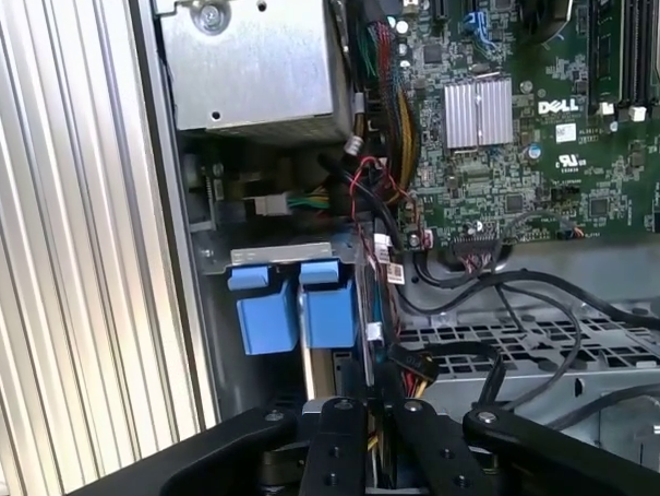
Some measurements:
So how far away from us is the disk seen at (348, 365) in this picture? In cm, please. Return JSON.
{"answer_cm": 19.9}
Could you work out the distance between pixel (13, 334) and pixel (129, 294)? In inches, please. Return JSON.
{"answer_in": 4.9}
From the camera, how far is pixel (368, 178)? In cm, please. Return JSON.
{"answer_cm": 25.1}
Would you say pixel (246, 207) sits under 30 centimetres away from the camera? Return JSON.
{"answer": true}
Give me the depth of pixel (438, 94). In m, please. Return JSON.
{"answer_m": 0.299}
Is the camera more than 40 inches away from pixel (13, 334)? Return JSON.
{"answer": false}
